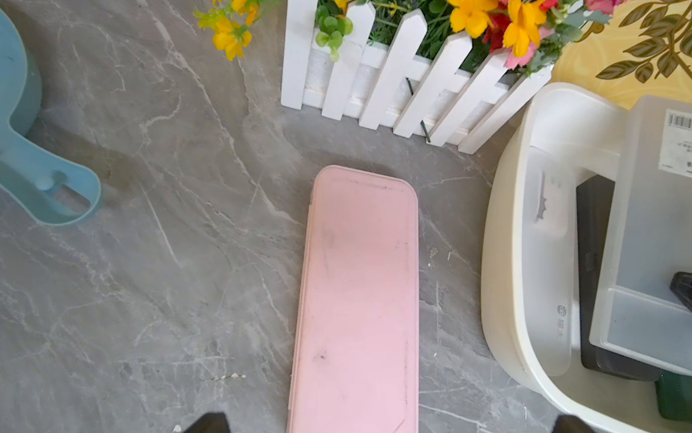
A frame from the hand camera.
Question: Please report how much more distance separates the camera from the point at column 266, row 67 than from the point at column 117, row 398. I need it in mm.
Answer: 109

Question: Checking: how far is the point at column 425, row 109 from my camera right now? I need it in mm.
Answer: 305

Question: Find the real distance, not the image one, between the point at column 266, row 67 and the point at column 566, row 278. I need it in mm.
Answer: 348

